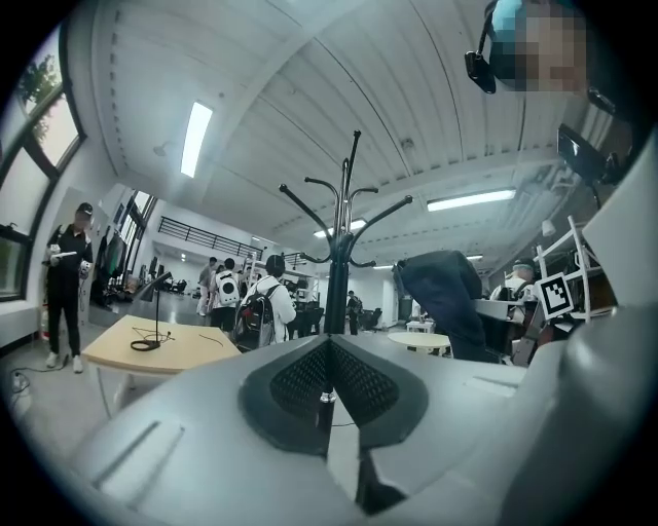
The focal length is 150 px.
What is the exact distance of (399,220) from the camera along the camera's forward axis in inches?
113.82

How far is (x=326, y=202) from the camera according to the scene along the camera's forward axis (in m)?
2.593

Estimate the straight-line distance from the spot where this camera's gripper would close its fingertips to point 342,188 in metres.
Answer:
0.481

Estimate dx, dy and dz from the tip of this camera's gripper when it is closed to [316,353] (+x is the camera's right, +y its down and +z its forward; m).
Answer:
(-0.016, 0.004, -0.021)

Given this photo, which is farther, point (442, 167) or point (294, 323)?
point (294, 323)

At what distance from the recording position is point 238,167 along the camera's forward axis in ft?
5.926

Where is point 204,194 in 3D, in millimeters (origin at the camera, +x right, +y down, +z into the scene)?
(-2360, -1288, 2324)

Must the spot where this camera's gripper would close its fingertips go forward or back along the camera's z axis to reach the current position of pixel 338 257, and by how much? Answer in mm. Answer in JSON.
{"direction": "forward", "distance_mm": 304}

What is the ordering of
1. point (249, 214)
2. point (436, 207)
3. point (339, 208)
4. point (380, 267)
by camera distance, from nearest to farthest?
1. point (339, 208)
2. point (436, 207)
3. point (249, 214)
4. point (380, 267)

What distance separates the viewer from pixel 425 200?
2176mm

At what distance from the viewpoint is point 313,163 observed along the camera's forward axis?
178.0 centimetres

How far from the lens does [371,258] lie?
5000 millimetres

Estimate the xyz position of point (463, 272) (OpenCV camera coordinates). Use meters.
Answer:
(0.187, 0.014, 0.176)

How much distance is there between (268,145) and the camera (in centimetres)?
150.1

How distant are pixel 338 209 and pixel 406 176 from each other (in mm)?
1917

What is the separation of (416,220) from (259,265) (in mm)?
3367

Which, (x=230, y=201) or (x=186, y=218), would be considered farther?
(x=186, y=218)

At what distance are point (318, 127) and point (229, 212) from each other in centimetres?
266.3

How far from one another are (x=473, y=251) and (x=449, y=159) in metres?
3.876

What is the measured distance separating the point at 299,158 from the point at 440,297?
6.877ft

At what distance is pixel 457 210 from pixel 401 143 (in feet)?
5.787

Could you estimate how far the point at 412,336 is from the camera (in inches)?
79.27

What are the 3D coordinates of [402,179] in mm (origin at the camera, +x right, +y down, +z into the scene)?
(1003, -1140, 1850)

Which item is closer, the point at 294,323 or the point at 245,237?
the point at 294,323

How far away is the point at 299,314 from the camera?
2614 mm

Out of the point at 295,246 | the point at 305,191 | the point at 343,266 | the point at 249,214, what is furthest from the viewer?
the point at 295,246

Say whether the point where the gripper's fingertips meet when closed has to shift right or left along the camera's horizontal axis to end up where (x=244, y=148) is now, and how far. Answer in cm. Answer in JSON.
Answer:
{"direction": "left", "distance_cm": 104.5}
